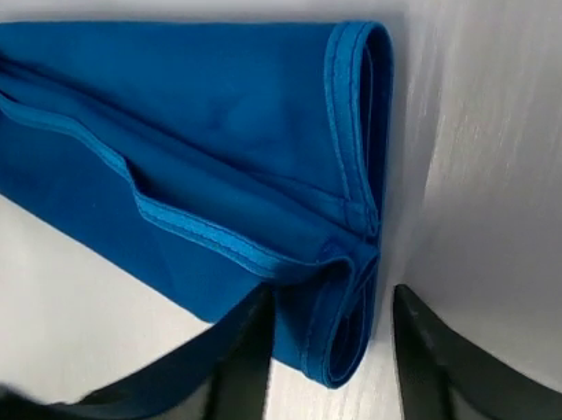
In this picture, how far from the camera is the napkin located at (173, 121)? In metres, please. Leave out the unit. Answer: 0.172
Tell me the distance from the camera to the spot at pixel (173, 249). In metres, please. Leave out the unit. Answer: 0.180
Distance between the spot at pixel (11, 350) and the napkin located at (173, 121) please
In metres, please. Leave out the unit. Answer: 0.277
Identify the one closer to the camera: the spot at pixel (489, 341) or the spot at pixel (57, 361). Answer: spot at pixel (489, 341)
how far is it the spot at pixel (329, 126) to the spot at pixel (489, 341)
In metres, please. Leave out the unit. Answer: 0.070
